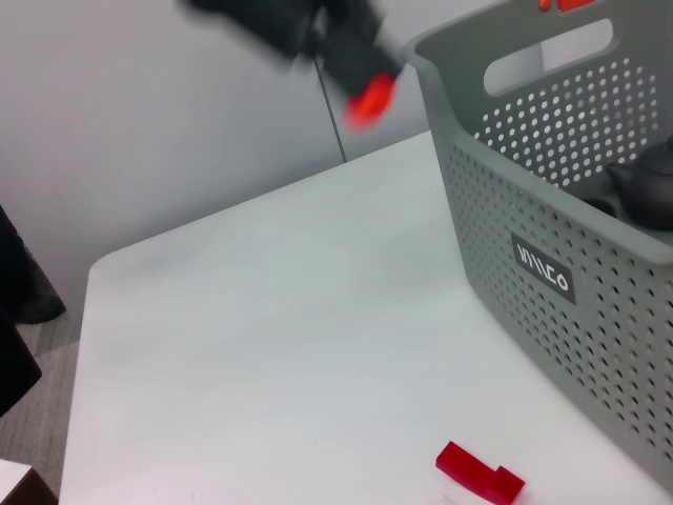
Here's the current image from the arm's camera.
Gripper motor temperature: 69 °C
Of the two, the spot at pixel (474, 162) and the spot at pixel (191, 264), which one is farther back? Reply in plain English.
That's the spot at pixel (191, 264).
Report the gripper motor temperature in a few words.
It is 69 °C.
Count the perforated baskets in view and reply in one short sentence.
There is one perforated basket.
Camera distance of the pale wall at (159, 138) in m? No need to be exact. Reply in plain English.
Looks like 0.73 m.
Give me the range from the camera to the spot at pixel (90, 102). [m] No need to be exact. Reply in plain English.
About 0.70 m from the camera.
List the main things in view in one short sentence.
In view are a white table, a grey perforated basket with dark items inside, a red object, a pale wall and part of a blurry dark gripper with a red tip.
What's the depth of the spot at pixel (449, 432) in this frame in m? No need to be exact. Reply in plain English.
Approximately 0.40 m.
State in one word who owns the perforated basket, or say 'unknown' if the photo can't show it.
Unknown
